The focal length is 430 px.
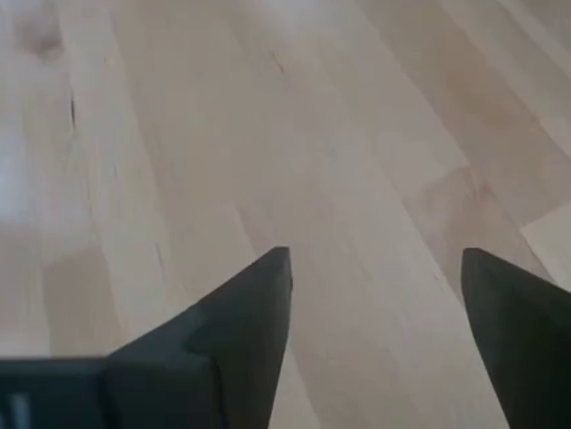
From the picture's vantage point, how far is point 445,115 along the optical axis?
255 millimetres

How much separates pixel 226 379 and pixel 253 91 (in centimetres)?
26.6

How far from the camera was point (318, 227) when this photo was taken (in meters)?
0.253

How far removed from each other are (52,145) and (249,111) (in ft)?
0.520

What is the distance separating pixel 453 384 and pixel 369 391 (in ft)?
0.133

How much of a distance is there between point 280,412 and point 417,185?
14.2 cm

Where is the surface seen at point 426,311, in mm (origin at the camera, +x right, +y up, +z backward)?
(73, -50, -217)

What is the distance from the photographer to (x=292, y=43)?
314 millimetres

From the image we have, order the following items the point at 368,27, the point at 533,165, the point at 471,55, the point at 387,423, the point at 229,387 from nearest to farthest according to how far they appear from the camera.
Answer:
the point at 229,387 < the point at 387,423 < the point at 533,165 < the point at 471,55 < the point at 368,27

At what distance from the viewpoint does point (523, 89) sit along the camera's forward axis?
0.245 m

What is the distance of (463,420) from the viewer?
19.4 centimetres

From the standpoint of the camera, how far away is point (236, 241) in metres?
0.267

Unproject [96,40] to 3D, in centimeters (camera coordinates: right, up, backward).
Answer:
(-15.8, 14.7, -38.1)

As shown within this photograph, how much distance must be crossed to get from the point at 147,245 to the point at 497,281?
240mm

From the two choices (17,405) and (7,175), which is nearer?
(17,405)

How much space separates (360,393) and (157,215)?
168 millimetres

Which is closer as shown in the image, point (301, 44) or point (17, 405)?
point (17, 405)

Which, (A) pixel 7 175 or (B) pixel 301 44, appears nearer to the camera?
(B) pixel 301 44

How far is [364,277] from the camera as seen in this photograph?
0.234 m

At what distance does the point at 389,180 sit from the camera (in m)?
0.250

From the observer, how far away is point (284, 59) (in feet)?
1.021

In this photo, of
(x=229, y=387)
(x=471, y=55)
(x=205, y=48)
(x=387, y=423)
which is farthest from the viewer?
(x=205, y=48)

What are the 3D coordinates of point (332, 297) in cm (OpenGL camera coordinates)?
(2.6, -4.5, -23.5)
